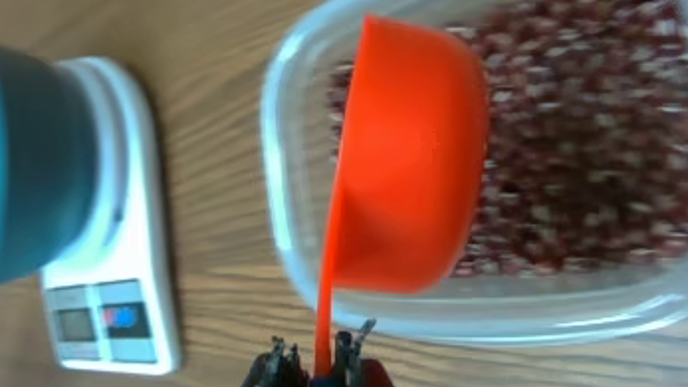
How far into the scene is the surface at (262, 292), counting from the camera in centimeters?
36.2
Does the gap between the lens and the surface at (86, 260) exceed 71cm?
no
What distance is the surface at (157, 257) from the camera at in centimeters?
40.6
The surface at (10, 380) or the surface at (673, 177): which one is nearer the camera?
surface at (673, 177)
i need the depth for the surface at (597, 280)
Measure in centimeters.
20.1
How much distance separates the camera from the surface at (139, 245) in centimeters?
40.6
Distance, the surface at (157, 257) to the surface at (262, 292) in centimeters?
8.6
